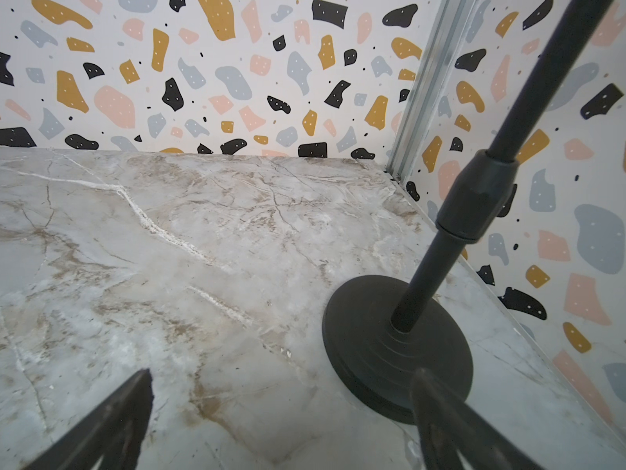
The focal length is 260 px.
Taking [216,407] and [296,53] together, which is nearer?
[216,407]

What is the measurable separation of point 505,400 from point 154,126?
0.528 meters

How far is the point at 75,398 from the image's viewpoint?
152 millimetres

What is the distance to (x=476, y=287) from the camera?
29.6cm

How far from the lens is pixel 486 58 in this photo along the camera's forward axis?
38.0cm

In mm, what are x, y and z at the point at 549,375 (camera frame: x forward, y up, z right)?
(234, -104, 185)

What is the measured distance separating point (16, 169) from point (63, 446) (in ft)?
1.477

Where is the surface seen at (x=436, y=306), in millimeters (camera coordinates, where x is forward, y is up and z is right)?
(240, -57, 104)

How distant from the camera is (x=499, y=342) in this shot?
249 millimetres

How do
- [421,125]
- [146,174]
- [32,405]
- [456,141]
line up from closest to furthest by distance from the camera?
[32,405], [146,174], [456,141], [421,125]

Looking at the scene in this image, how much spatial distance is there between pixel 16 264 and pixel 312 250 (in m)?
0.282

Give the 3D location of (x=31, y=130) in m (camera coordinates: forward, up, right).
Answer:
(0.369, 0.156, -0.449)

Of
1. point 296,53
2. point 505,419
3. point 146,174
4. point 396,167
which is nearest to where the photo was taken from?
point 505,419

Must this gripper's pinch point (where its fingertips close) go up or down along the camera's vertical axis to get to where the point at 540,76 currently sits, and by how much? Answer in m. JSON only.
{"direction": "up", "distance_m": 0.111}

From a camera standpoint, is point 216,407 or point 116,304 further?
point 116,304

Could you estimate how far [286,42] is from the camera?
1.265 ft

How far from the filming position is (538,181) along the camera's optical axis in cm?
32.3

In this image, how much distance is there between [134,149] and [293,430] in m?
0.464

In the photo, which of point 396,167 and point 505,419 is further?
point 396,167

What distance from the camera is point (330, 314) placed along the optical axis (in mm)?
225

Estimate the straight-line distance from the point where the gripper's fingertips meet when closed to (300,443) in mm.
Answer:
98

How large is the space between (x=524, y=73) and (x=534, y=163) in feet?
0.332

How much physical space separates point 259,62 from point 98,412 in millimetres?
438

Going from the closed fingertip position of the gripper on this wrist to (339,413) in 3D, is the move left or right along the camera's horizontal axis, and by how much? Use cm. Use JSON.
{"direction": "right", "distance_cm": 2.9}

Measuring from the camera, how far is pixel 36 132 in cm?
37.1

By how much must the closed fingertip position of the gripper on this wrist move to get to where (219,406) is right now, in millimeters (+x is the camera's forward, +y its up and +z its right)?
(73, -55, -49)

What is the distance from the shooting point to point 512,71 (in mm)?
348
